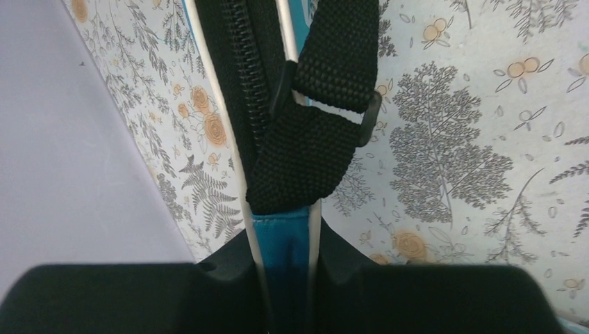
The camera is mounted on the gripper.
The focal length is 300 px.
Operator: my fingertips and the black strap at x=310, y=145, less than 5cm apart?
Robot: No
